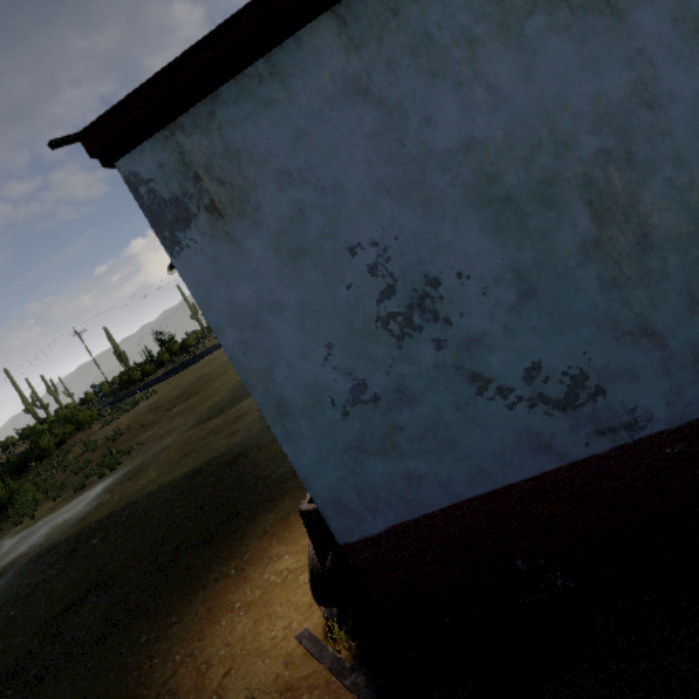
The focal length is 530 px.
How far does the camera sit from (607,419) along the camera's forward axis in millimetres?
3447

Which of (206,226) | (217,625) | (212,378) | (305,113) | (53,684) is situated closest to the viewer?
(305,113)

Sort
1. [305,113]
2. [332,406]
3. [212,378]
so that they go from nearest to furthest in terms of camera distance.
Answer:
[305,113]
[332,406]
[212,378]

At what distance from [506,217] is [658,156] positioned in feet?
2.75

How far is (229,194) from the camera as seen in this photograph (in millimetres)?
3382

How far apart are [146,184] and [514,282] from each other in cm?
247

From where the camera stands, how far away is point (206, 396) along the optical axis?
77.0 ft

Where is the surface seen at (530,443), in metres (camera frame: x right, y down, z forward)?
(1.18, 0.60, 3.57)

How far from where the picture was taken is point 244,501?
8.89 meters

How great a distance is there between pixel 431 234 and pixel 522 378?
1.09 m

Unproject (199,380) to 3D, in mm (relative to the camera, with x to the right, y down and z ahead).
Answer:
(-8616, 1697, 30012)

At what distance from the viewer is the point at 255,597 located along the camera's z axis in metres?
5.80

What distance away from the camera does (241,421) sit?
15.3 m

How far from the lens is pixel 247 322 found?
143 inches

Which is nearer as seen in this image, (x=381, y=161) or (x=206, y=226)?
(x=381, y=161)

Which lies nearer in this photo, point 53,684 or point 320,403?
point 320,403

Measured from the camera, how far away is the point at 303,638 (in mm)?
4674

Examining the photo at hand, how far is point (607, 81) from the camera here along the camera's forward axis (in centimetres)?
288

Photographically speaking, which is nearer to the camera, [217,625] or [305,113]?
[305,113]

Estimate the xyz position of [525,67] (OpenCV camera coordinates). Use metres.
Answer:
(0.97, -1.56, 2.91)

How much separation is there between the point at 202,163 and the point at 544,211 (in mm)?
2135

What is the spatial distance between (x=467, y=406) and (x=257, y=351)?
1472 millimetres

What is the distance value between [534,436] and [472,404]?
0.44 meters
